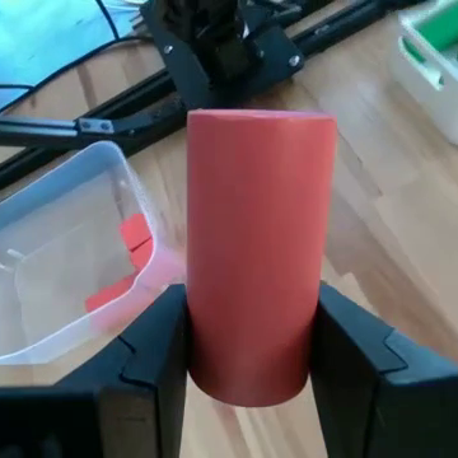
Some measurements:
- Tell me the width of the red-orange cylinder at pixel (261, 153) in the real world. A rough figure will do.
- approx. 3 cm
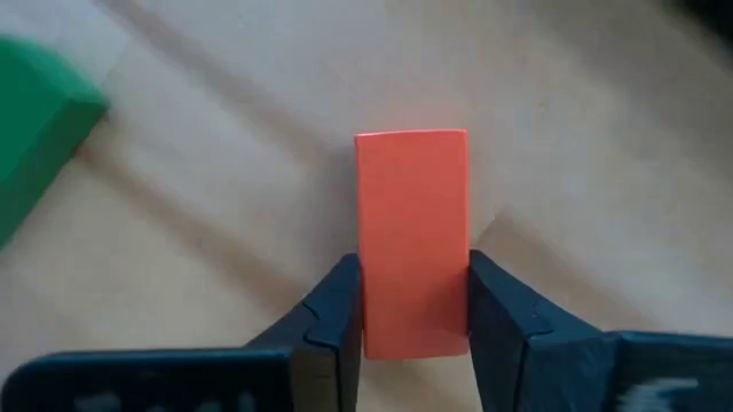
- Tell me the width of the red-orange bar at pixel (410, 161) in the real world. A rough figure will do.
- approx. 3 cm
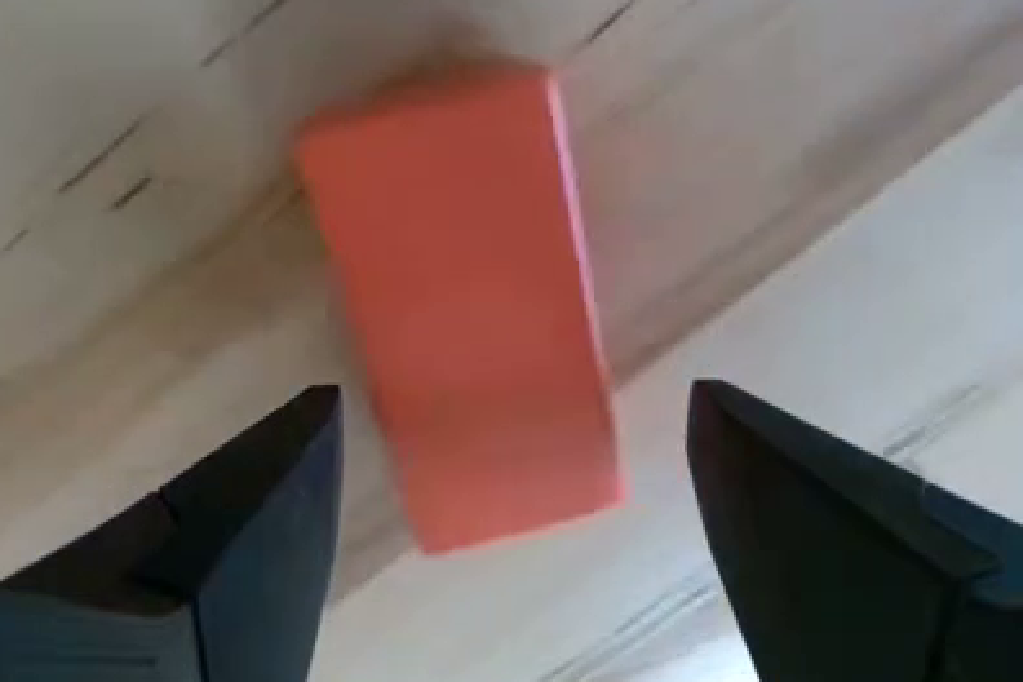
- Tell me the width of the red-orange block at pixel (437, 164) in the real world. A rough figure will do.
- approx. 3 cm
